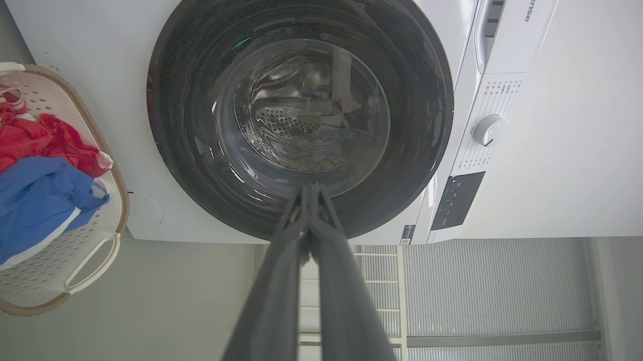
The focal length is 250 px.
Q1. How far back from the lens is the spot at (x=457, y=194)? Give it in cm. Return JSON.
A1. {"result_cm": 53.3}

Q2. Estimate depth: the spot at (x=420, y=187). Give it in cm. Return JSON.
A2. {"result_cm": 45.7}

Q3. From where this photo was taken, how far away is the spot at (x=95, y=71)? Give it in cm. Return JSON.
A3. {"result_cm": 39.7}

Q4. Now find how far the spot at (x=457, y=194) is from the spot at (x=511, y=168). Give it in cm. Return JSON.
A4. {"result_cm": 13.3}

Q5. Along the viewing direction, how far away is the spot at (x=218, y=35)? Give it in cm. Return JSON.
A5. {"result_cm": 34.4}

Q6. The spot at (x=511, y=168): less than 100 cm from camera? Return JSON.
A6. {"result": true}

